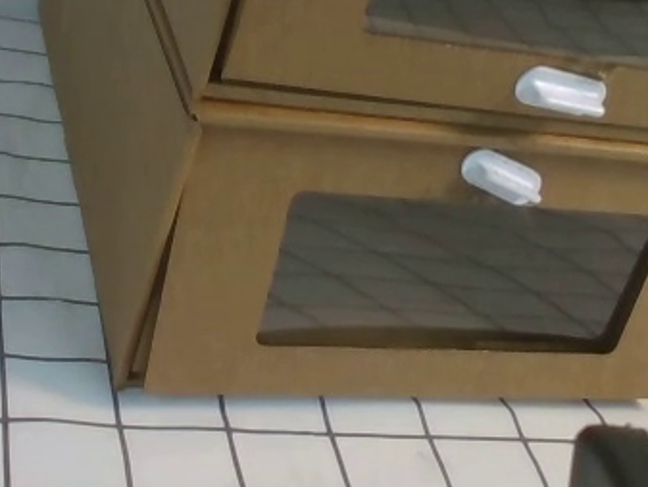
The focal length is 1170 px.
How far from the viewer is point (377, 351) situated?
20.35 inches

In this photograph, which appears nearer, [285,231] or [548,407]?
[285,231]

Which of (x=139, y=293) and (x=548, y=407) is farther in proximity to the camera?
(x=548, y=407)

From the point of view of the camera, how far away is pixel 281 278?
481 millimetres

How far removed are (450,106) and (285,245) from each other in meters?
0.085

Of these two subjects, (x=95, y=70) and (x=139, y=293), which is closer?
(x=139, y=293)

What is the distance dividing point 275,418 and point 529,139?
160mm

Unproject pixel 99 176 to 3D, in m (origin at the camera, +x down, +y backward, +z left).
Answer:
(-0.032, -0.552, 0.107)

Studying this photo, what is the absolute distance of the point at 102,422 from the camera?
47.9cm

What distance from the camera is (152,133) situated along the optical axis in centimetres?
46.3

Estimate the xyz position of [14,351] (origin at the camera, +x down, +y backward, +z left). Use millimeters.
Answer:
(47, -497, 134)

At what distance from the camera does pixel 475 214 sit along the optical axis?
49.8 cm

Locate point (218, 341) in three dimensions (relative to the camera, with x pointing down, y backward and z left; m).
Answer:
(0.041, -0.484, 0.044)

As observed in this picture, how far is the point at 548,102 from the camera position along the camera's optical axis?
1.516 ft

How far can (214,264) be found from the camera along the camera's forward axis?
1.507ft

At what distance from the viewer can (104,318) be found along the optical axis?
52.2 centimetres

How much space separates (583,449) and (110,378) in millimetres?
404

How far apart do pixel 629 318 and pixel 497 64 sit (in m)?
0.168

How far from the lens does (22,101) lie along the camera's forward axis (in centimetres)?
65.8

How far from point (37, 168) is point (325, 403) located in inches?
8.12

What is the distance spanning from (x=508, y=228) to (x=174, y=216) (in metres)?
0.150
